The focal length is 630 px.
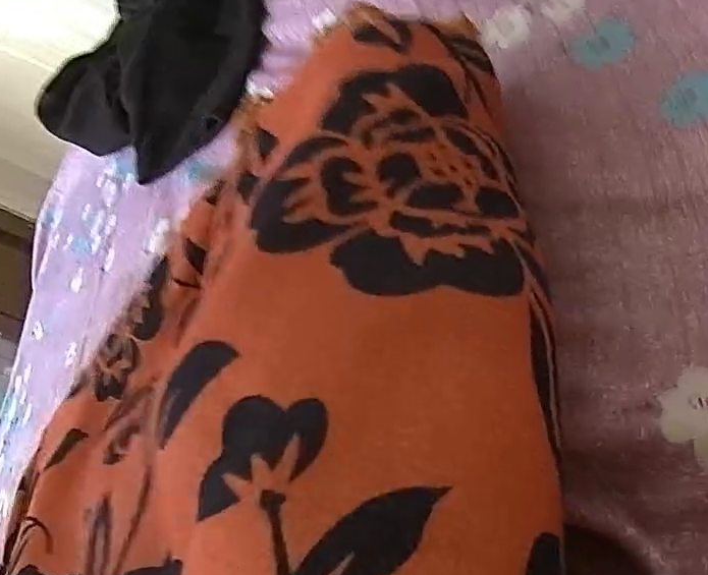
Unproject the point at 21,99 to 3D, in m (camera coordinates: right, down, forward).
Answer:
(-0.568, -0.374, 0.980)

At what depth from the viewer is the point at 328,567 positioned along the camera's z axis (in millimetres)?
80

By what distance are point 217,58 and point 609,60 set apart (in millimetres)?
319

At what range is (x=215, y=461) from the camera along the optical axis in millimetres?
96

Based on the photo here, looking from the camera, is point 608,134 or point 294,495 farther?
point 608,134

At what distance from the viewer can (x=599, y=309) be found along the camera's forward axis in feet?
0.455

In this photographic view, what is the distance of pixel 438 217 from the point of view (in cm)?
12.3

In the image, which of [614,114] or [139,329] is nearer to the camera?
[614,114]

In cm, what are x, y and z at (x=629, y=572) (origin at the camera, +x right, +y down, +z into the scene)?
(5.2, 4.9, 9.9)

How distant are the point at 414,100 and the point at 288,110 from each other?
3.5 centimetres

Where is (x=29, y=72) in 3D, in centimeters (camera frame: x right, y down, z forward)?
(-52.8, -40.2, 92.8)

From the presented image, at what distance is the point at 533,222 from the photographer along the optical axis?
0.168 meters

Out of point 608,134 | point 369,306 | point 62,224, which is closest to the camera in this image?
point 369,306

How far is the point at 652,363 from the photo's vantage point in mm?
122

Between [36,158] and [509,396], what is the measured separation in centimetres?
121.9

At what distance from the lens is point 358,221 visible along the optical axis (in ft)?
0.402

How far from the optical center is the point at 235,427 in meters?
0.098

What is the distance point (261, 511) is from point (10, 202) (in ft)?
3.934

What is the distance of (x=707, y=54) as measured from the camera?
15.2 cm

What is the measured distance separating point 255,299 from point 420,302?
3.0 centimetres

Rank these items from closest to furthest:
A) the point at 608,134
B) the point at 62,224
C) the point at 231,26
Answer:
the point at 608,134 → the point at 231,26 → the point at 62,224

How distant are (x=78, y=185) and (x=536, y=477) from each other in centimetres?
68.4
